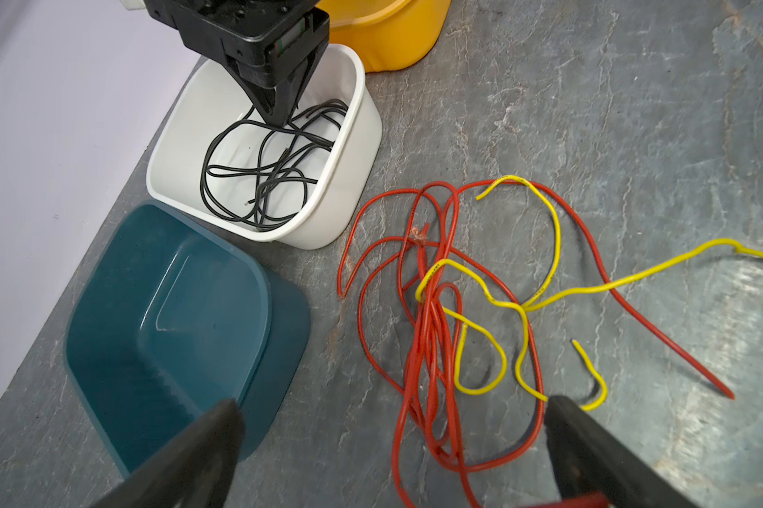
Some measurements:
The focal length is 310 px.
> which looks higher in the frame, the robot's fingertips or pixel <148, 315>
pixel <148, 315>
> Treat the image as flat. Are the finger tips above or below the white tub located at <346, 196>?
below
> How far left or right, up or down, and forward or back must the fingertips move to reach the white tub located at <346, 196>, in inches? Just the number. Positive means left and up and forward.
(1.2, 0.3, 7.0)
